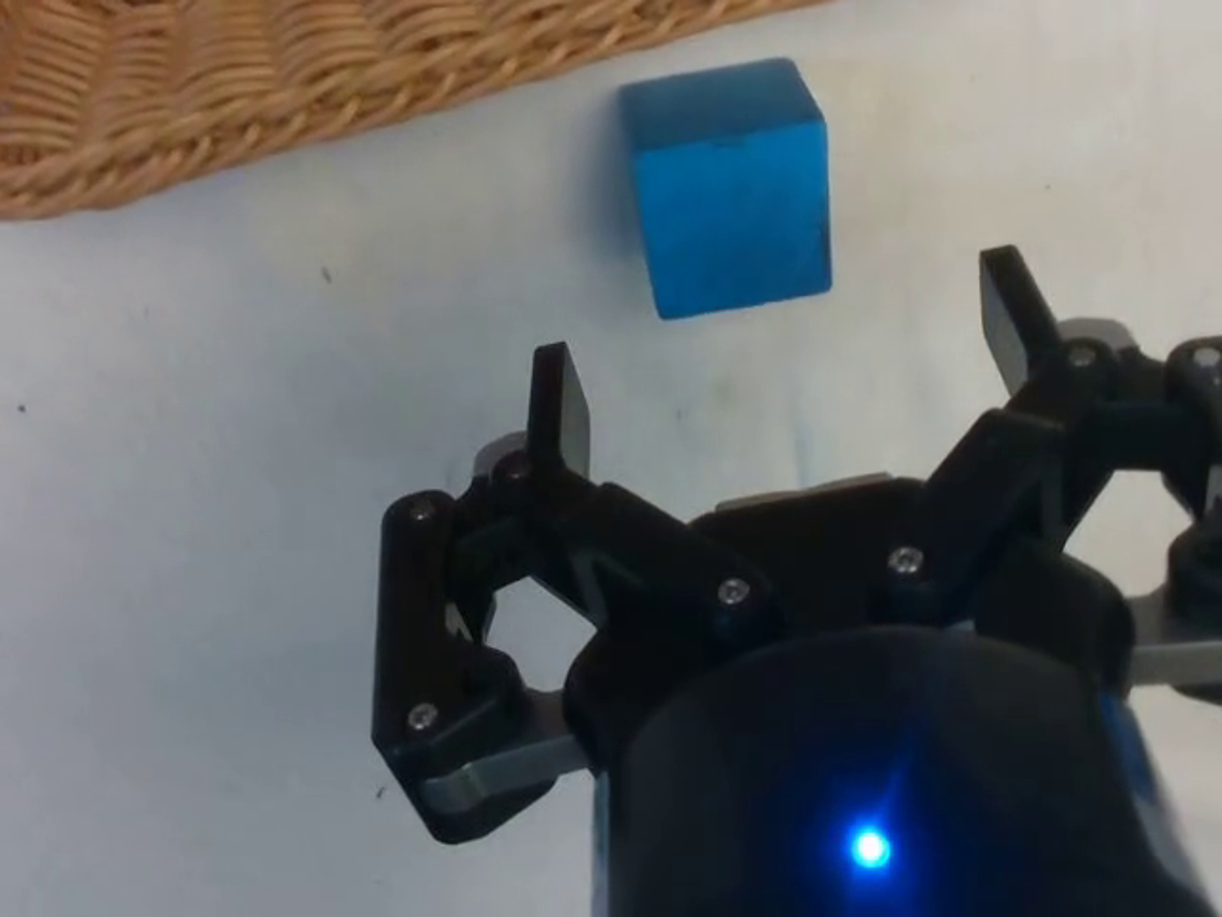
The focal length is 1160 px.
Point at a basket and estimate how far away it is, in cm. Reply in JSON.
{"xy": [128, 96], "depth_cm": 27.4}
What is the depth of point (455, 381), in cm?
38.0
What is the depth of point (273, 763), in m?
0.488
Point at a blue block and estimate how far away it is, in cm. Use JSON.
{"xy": [728, 144], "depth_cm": 28.8}
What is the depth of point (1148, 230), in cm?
36.6
